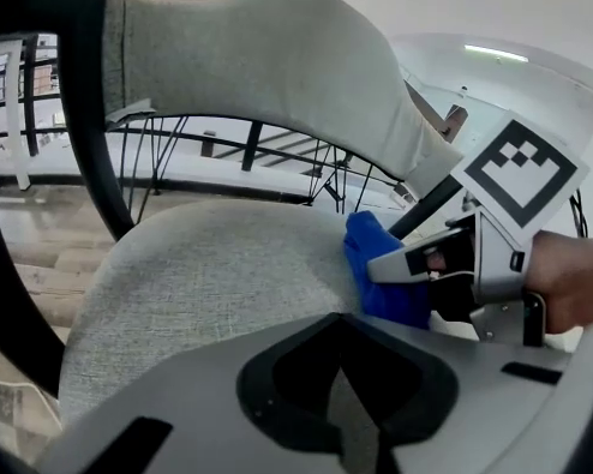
What's the z-distance of the spot at pixel 342,135 from the camera in m? Number only.
0.299
Which is further into the scene, the spot at pixel 221,277 or the spot at pixel 335,181?
spot at pixel 335,181
Relative to the camera, is the spot at pixel 349,77 nearer than the spot at pixel 235,246?
no
Relative to the camera, is the spot at pixel 225,96 farther off than the spot at pixel 400,333?
yes
How much is the distance from the spot at pixel 349,77 to the spot at pixel 400,333 in m? Number only.
0.366
How far is the spot at pixel 342,135 located from the spot at pixel 225,96 in m? Number only.
0.207
